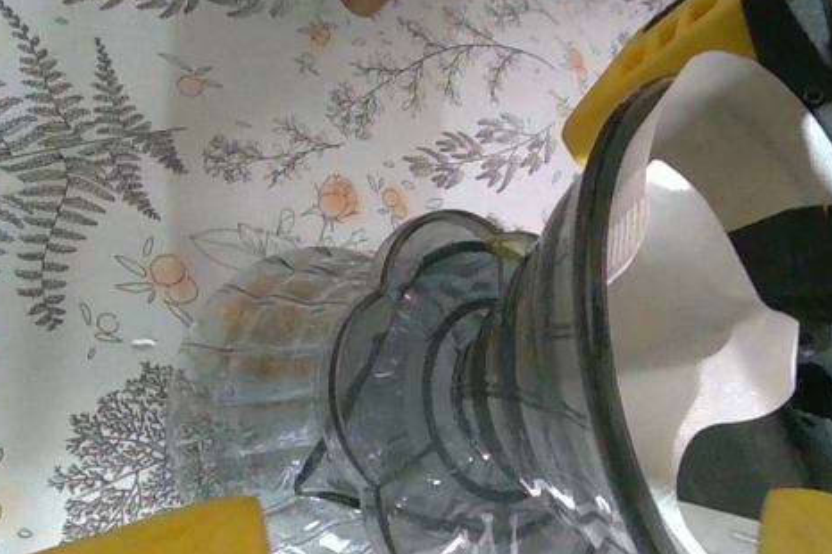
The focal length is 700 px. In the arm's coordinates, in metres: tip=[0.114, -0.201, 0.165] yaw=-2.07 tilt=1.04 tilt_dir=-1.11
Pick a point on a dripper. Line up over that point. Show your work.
Dripper: pixel (531, 431)
Going straight down, the gripper lands at: (135, 519)
Offset right in the image ≈ 0.015 m
Offset up in the image ≈ 0.015 m
Image right, in the arm's axes = (cos(yaw), sin(yaw)) = (cos(-2.07), sin(-2.07)) = (-0.479, -0.878)
Image up, in the arm's axes = (-sin(yaw), cos(yaw)) = (0.878, -0.479)
Move = offset right * image right + offset up * image up = 0.015 * (-0.479, -0.878) + 0.015 * (0.878, -0.479) = (0.006, -0.020) m
New position = tip + move = (0.114, -0.201) + (0.006, -0.020) = (0.120, -0.221) m
Distance to move = sqrt(0.006^2 + (-0.020)^2) = 0.021 m
Lined up before moving (within 0.02 m)? 0.021 >= 0.02, so no
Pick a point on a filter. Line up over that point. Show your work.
Filter: pixel (709, 242)
Going straight down, the gripper lands at: (135, 519)
Offset right in the image ≈ 0.025 m
Offset up in the image ≈ 0.042 m
Image right, in the arm's axes = (cos(yaw), sin(yaw)) = (cos(-2.07), sin(-2.07)) = (-0.479, -0.878)
Image up, in the arm's axes = (-sin(yaw), cos(yaw)) = (0.878, -0.479)
Move = offset right * image right + offset up * image up = 0.025 * (-0.479, -0.878) + 0.042 * (0.878, -0.479) = (0.025, -0.042) m
New position = tip + move = (0.114, -0.201) + (0.025, -0.042) = (0.139, -0.243) m
Distance to move = sqrt(0.025^2 + (-0.042)^2) = 0.049 m
Lined up before moving (within 0.02 m)? 0.049 >= 0.02, so no
